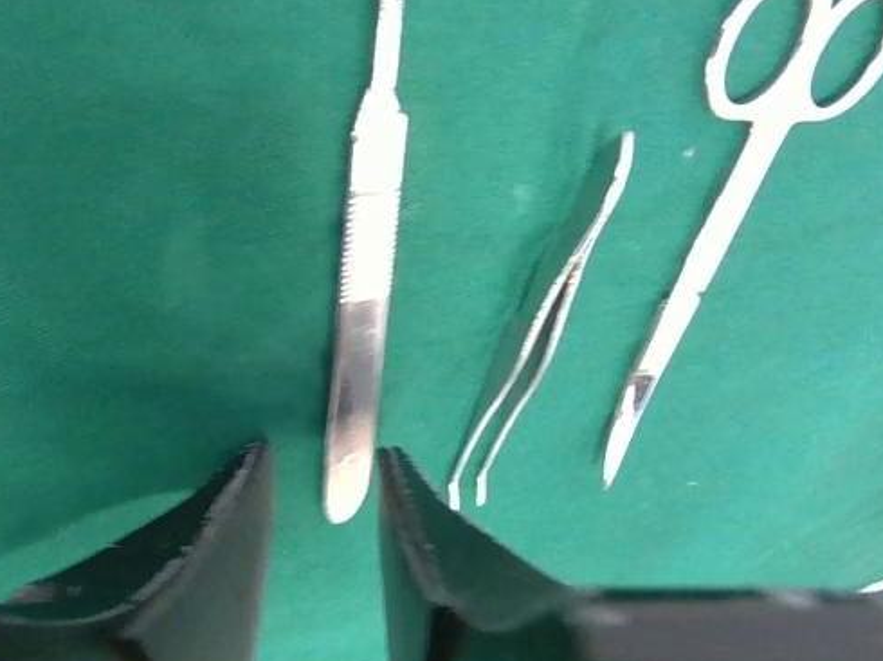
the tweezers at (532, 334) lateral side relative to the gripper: right
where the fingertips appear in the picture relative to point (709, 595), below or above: above
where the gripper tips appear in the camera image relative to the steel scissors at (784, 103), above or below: below
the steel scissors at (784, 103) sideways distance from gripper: right 9 cm
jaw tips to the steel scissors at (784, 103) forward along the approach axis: 6 cm
